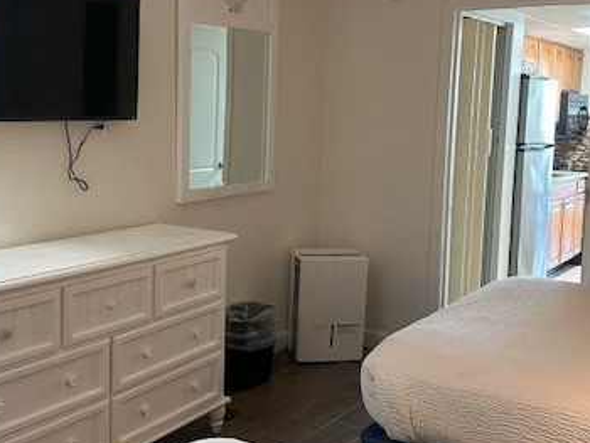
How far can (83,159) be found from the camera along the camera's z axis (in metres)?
3.23

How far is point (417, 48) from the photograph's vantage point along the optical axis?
4381 millimetres

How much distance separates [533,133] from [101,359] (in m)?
3.95

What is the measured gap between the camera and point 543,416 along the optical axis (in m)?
2.13

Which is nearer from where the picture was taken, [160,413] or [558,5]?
[160,413]

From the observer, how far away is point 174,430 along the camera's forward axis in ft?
10.4

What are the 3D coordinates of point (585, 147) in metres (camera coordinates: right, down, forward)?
(2.79, -0.72, 7.53)

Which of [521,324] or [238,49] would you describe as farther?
[238,49]

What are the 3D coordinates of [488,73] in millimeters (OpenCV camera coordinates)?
(1231, -949, 4964)

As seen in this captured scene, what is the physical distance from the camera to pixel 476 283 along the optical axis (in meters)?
5.25

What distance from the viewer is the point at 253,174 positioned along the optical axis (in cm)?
421

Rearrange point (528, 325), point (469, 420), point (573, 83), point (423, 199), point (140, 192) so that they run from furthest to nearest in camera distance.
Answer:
point (573, 83) > point (423, 199) > point (140, 192) > point (528, 325) > point (469, 420)

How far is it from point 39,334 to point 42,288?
0.15 meters

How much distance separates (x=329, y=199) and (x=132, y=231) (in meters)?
1.72

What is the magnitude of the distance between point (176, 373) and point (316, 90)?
216 centimetres

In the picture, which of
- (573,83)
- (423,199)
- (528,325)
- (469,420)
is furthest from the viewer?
(573,83)

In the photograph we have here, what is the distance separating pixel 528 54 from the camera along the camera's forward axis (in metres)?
6.66

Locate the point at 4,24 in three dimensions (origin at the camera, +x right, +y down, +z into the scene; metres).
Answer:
(-1.04, -0.70, 2.72)

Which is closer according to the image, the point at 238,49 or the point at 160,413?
the point at 160,413

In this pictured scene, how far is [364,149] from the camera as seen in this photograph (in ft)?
15.2

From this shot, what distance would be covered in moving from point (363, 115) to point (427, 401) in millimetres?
2559

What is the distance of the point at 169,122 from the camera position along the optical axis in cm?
363

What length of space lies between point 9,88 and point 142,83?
0.78 meters
